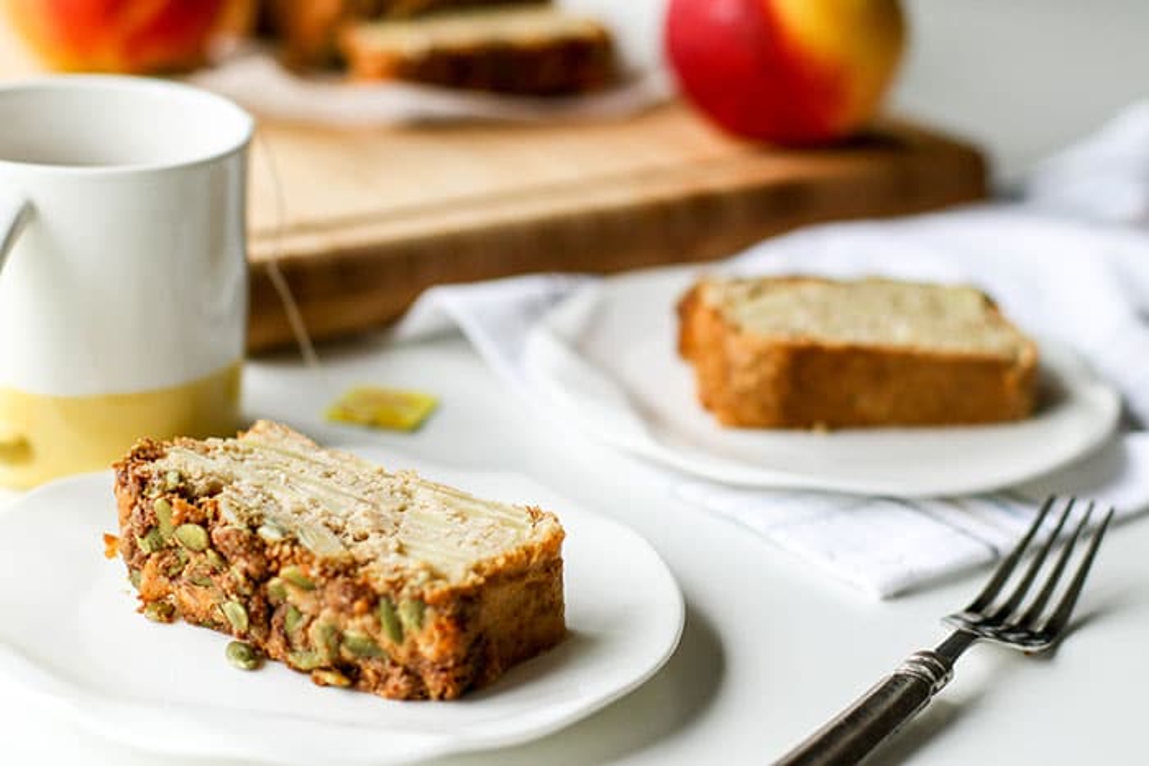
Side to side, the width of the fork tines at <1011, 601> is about 2 cm.
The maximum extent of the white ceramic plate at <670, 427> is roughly 17 cm.
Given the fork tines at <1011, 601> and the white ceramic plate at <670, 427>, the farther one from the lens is the white ceramic plate.
